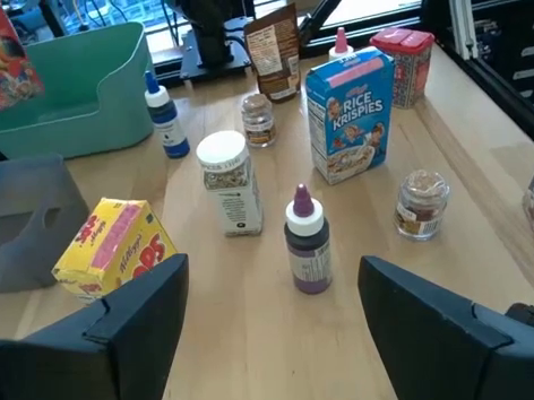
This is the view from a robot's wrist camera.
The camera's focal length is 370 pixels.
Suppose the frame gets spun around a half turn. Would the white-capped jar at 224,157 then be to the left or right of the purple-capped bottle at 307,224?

right

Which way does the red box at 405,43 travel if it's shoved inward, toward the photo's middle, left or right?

left

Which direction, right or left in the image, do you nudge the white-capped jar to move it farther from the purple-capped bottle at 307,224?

left

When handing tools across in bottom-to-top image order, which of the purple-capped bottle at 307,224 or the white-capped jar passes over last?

the white-capped jar

